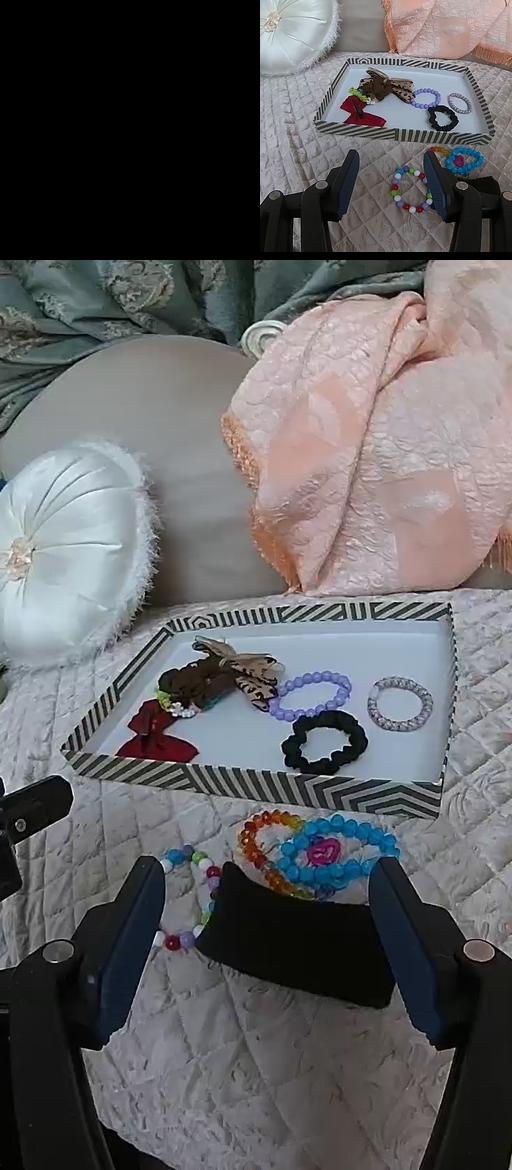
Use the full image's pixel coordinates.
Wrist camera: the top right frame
[request] How long would a straight line from the red bow at (363, 115) to the black scrunchie at (443, 118) be? Give it in m. No need to be exact. Just the number.
[reply] 0.16
[request] What is the distance between the camera and the brown leopard bow at (384, 86)? Give it in m. No need to be exact. Just the number.
[reply] 0.35
[request] the depth at the point at (509, 32)? Give it in m. No need to be exact. Just the number.
[reply] 0.36
[request] Which is nearer in depth, the striped tray at (400, 134) or the black scrunchie at (443, 118)?
[reply] striped tray
[request] What depth would a depth sensor at the camera report for the red bow at (363, 115)? Give it in m. No need to be exact. Just the number.
[reply] 0.30
[request] Is the separation between the peach fringed blanket at (472, 8) and the camera under 0.8 m?
[reply] Yes
